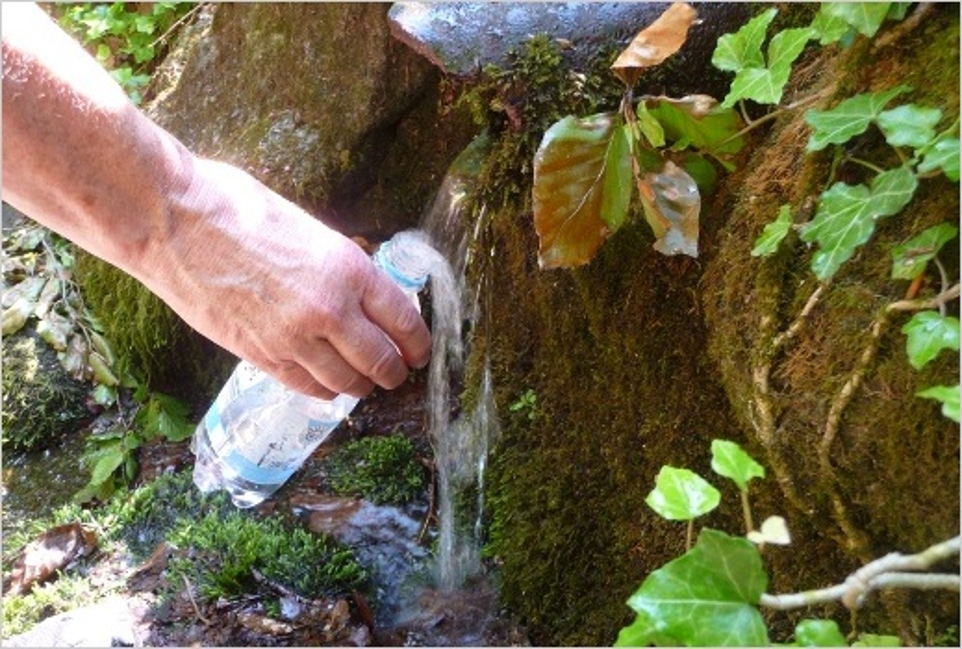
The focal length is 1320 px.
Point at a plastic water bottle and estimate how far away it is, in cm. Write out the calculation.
Pixel: (277, 412)
Edge pixels: (206, 490), (425, 245)
Size in the image = sqrt((425 - 206)**2 + (490 - 245)**2) = 329 px
Physical size ~ 19.5 cm
Distance = focal length * physical size / size in the image = 1320 * 19.5 / 329 = 78.2 cm
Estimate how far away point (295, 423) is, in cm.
77.2
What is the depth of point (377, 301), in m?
0.643
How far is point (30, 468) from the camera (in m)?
0.957
